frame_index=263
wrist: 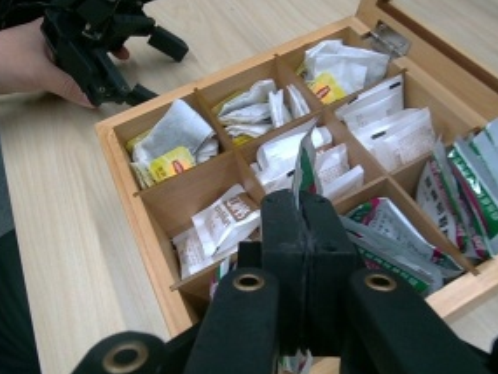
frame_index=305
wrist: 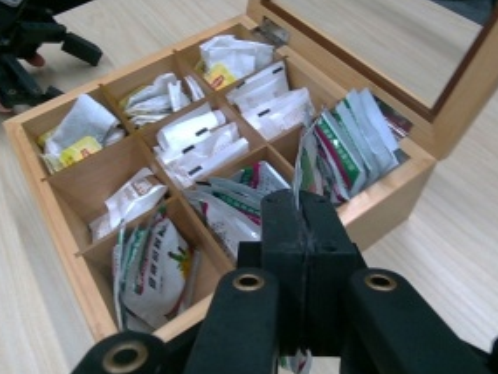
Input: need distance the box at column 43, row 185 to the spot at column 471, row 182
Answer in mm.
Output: 335 mm.
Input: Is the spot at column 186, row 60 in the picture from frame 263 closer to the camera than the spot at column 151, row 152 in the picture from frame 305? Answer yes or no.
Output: No.
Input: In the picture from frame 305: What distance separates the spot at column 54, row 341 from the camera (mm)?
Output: 272 mm.
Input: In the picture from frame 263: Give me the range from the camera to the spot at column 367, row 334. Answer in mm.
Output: 63 mm.
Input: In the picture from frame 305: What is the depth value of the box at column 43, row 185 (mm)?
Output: 260 mm.
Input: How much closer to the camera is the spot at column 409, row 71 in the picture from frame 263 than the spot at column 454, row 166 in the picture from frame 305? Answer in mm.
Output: 56 mm.
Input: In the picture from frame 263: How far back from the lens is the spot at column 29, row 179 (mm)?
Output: 362 mm.
